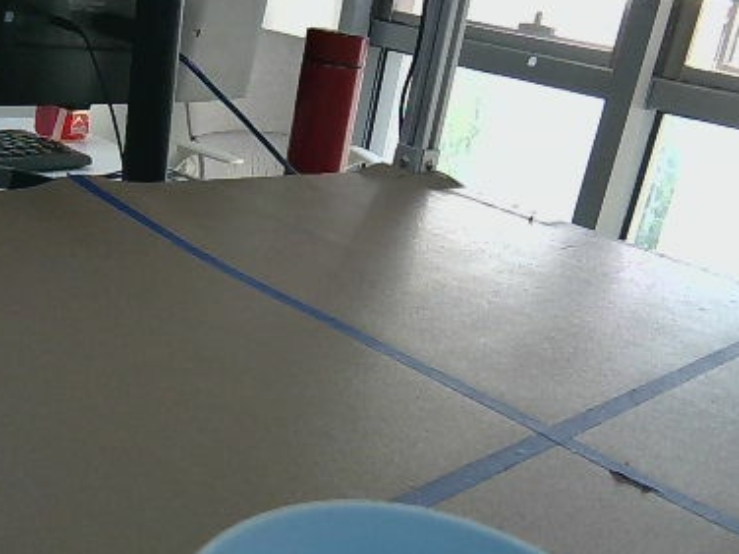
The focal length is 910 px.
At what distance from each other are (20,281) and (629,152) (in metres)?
1.983

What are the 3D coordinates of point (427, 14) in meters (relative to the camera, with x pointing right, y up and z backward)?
(0.053, 0.246, -0.867)

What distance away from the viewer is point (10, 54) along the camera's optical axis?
70.7cm

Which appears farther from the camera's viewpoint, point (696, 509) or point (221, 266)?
point (221, 266)

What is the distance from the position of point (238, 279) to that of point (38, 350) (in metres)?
0.161

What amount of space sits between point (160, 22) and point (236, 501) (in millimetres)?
525

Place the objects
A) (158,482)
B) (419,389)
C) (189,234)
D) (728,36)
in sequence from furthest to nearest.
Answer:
(728,36) → (189,234) → (419,389) → (158,482)

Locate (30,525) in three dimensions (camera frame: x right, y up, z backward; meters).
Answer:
(-0.105, -0.077, -0.272)

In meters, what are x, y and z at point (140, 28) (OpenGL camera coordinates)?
(-0.187, 0.203, -0.732)

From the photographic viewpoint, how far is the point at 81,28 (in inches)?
29.67

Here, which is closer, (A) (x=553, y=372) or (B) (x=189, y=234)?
(A) (x=553, y=372)

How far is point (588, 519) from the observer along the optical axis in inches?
13.63

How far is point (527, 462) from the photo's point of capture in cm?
38.2

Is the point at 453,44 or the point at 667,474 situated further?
the point at 453,44

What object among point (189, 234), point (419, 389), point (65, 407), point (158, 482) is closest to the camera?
point (158, 482)

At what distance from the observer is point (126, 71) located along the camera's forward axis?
817mm

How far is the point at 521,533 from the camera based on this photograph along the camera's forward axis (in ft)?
1.073

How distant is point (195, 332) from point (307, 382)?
0.068 metres

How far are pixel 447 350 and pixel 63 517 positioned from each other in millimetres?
251

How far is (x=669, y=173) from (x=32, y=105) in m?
1.816

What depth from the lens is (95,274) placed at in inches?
19.52

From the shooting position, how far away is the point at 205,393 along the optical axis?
382 mm

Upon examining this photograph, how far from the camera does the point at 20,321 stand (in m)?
0.417
